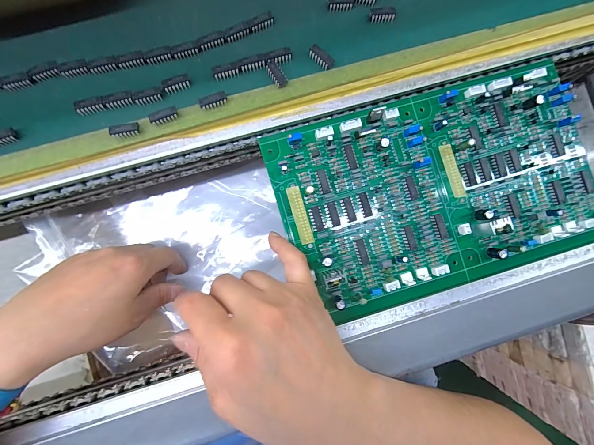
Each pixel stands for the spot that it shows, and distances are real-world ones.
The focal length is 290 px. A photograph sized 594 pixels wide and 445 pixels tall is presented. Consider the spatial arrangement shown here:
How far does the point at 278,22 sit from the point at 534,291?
27.1 centimetres

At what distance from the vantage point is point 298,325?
0.511 feet

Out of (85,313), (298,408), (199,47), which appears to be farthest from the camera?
(199,47)

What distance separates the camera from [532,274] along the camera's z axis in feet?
0.70

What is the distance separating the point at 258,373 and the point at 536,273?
0.21 m

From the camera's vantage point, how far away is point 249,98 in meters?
0.21

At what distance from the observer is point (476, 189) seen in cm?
22.3

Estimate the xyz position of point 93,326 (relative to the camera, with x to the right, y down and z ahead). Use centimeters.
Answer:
(-13.3, 6.8, 19.1)

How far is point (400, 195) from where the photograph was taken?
0.22 meters

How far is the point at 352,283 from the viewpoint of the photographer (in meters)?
0.21

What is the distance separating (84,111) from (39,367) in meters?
0.16

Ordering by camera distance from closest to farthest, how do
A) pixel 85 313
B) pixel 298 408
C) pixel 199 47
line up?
pixel 298 408
pixel 85 313
pixel 199 47

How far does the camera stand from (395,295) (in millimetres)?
214

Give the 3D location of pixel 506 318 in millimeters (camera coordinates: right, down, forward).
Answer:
(149, 68, 207)

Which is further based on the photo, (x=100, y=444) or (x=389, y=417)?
(x=100, y=444)

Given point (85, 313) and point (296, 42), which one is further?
point (296, 42)

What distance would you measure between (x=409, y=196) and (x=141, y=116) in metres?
0.20

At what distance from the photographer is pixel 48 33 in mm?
208

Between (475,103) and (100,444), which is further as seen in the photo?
(475,103)

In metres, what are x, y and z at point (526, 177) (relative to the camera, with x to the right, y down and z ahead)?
(0.178, -0.035, 0.226)

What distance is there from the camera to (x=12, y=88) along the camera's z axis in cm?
20.4

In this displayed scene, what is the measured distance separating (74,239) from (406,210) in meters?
0.30

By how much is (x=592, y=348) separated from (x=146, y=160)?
2.269ft
